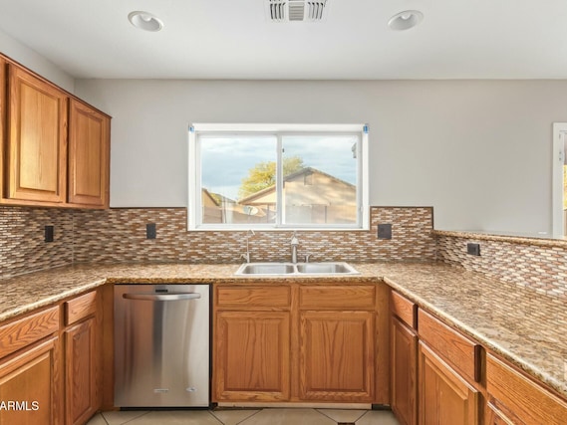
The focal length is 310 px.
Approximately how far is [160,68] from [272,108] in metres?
0.89

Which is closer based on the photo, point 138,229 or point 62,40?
point 62,40

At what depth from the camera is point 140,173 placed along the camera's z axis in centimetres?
253

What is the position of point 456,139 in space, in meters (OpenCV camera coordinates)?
(1.43, -0.60, 2.53)

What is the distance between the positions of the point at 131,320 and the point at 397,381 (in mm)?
1634

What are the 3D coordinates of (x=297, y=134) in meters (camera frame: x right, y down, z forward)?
(0.12, -0.68, 2.69)

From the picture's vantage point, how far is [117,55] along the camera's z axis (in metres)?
2.14

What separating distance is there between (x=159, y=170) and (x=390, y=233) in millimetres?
1953

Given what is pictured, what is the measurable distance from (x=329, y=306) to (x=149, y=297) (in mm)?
1098

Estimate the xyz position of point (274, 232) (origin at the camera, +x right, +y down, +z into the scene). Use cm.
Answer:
(-7, 16, 253)

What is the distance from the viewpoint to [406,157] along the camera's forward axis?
254 centimetres

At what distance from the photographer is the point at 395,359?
181 cm

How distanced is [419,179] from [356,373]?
1567mm

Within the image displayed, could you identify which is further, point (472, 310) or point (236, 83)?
point (236, 83)

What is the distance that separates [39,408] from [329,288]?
1550mm

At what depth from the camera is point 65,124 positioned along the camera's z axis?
6.44ft

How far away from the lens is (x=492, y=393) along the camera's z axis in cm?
98

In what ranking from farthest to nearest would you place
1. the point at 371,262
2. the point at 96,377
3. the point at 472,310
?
the point at 371,262
the point at 96,377
the point at 472,310

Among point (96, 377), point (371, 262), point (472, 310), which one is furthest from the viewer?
point (371, 262)

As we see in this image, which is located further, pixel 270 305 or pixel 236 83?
pixel 236 83

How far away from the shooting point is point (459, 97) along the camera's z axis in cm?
253

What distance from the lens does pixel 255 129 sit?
2661mm

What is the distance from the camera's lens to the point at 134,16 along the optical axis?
1.72 metres
